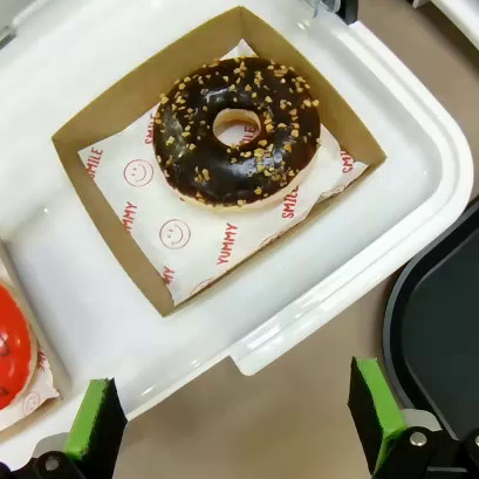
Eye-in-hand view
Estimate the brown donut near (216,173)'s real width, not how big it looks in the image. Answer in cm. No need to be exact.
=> Around 9 centimetres
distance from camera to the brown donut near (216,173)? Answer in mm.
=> Around 210 millimetres
